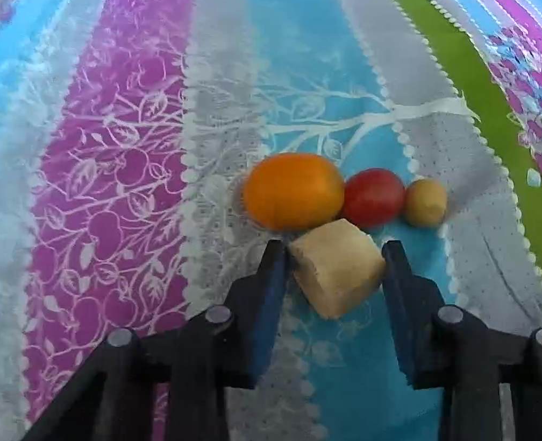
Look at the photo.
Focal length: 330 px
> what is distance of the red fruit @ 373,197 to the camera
0.127 m
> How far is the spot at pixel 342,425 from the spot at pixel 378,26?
0.248 m
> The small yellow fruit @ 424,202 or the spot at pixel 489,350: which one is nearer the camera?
the spot at pixel 489,350
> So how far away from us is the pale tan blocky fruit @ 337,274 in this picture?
0.103 m
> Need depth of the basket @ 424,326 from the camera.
I don't see the basket anywhere in the frame.
